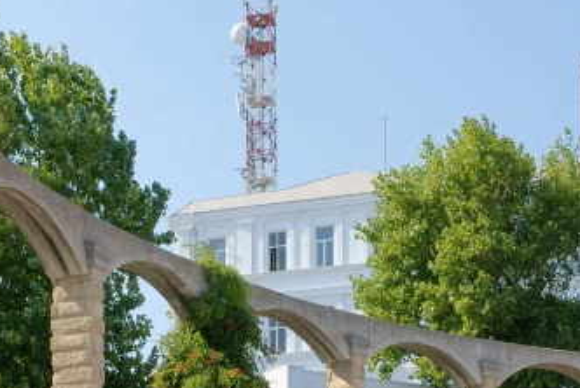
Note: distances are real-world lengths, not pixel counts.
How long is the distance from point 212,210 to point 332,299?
495 cm

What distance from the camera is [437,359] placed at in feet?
89.2

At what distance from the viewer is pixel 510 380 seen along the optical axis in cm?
3330

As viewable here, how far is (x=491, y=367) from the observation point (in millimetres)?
27012

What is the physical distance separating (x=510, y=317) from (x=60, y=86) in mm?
11692

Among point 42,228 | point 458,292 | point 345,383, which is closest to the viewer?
point 42,228

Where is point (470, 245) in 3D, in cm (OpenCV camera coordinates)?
(384, 110, 3399)

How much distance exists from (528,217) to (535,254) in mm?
932

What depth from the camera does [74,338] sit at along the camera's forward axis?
19.4m

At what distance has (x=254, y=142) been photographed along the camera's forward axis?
5607cm

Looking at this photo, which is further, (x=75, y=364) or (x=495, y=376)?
(x=495, y=376)

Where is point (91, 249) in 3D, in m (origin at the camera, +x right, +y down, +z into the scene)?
(-2.42, 0.67, 19.44)

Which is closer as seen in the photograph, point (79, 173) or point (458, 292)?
point (79, 173)

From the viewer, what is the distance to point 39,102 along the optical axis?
90.5ft

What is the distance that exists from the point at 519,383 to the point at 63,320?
1578 cm

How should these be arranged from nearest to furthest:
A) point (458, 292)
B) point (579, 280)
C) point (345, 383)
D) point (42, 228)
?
point (42, 228) < point (345, 383) < point (458, 292) < point (579, 280)

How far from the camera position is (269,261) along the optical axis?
50389mm

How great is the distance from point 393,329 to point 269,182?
29.4 m

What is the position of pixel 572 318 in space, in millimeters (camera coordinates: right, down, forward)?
(5933, 2629, 33585)

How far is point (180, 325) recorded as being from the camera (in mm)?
21972

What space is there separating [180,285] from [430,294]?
13448mm

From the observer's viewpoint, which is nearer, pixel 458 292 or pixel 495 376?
pixel 495 376

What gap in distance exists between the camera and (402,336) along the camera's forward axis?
2626cm
